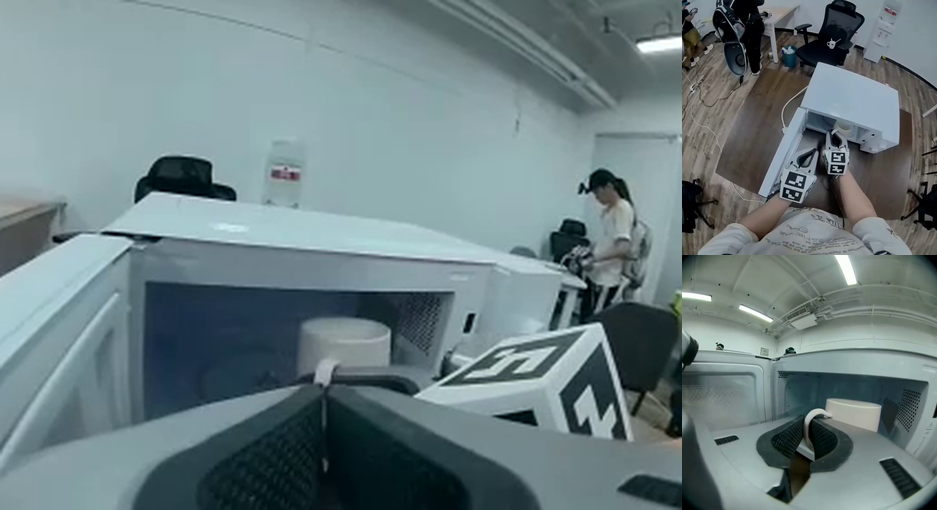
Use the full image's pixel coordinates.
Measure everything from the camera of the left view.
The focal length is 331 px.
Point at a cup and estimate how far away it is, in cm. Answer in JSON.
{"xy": [341, 343], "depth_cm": 25.1}
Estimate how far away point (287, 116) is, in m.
2.323
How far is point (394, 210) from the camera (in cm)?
275.0
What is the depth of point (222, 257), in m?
0.227
